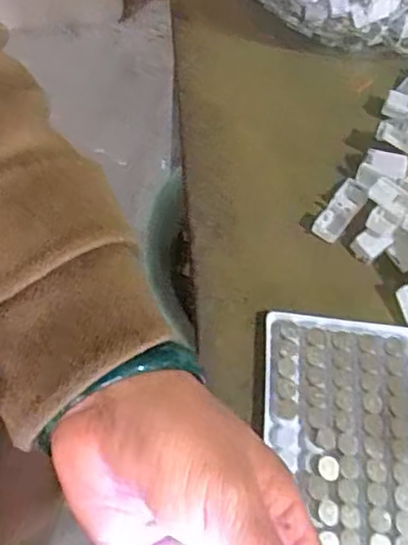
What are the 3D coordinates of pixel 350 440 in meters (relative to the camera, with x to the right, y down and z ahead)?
(0.081, 0.089, 0.349)

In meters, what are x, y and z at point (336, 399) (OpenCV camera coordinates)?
(0.076, 0.070, 0.358)

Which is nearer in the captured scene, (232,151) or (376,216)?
(376,216)

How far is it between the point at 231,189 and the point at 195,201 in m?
0.03

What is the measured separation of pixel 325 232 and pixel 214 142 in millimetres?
108

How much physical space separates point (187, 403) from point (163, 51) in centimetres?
129.3

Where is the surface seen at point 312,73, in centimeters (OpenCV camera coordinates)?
(9.0, -16.3, 46.6)

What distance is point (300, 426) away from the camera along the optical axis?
355mm

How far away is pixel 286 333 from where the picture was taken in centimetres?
37.2

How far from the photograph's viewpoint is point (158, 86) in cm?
133.2

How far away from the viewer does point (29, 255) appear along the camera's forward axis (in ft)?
0.80

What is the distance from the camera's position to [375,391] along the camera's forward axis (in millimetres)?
361

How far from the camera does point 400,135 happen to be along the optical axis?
0.42 meters

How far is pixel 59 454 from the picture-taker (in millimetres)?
242

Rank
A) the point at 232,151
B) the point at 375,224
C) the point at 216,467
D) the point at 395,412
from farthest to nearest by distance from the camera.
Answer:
1. the point at 232,151
2. the point at 375,224
3. the point at 395,412
4. the point at 216,467

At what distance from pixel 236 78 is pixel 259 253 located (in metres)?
0.16

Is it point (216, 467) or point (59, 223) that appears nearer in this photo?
point (216, 467)

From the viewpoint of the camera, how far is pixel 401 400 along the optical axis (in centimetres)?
36.0

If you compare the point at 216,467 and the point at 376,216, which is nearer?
the point at 216,467

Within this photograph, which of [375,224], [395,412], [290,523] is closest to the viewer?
[290,523]

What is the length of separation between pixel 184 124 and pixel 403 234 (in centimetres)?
17.8

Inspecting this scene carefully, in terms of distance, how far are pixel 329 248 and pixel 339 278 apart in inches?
0.91

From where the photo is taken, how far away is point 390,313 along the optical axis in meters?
0.38
